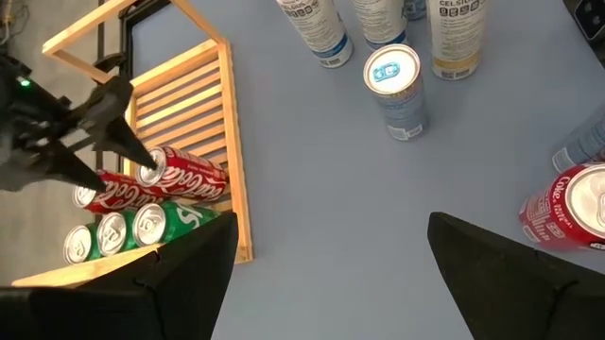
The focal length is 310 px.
depth reading for the red can near (180, 175): 0.39 m
the surface at (365, 208) observed depth: 0.40 m
the surface at (467, 205)–the red can near (180, 175) distance: 0.35 m
the surface at (353, 112) range from camera: 0.44 m
distance camera to the surface at (167, 76): 0.59 m
